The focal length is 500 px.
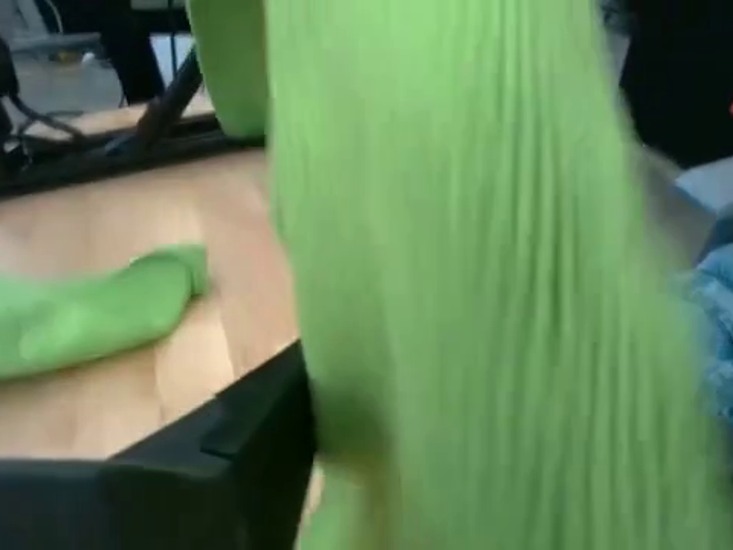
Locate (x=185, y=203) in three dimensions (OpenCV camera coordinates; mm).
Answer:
(-173, -68, 478)

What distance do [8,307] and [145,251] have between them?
118mm

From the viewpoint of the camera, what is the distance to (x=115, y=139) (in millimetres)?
528

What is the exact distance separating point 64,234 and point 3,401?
0.586 feet

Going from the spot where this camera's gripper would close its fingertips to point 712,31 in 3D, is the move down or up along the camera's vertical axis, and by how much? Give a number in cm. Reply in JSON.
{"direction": "up", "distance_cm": 85.6}

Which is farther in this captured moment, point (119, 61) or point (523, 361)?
point (119, 61)

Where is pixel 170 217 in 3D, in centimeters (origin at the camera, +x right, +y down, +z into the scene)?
(-18.1, -5.3, 46.1)

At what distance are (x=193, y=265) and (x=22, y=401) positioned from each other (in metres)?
0.140

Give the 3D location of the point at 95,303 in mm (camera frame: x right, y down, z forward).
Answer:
(-185, 19, 340)

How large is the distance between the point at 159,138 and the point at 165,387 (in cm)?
32.3

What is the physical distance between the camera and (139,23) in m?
0.848

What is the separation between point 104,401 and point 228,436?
291 mm

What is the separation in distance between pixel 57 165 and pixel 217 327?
0.289 meters

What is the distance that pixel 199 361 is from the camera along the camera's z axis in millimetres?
332

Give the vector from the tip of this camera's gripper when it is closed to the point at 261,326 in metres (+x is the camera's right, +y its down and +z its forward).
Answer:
(-0.087, 0.016, 0.246)

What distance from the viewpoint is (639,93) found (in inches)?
85.51

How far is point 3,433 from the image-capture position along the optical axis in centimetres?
29.6

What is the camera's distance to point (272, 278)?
1.285 ft

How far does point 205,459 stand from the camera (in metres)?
0.059

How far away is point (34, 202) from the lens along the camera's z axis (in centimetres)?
48.6

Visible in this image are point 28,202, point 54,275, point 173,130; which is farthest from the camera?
point 173,130

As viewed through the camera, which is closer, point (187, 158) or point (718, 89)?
point (187, 158)

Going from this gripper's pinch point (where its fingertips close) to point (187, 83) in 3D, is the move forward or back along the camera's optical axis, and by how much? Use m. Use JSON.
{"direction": "forward", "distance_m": 0.411}

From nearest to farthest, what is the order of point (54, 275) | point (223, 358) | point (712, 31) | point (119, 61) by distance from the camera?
point (223, 358), point (54, 275), point (119, 61), point (712, 31)

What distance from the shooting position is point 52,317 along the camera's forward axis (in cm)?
32.7

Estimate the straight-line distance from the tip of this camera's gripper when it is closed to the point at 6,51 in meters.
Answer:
0.514

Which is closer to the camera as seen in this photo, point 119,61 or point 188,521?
point 188,521
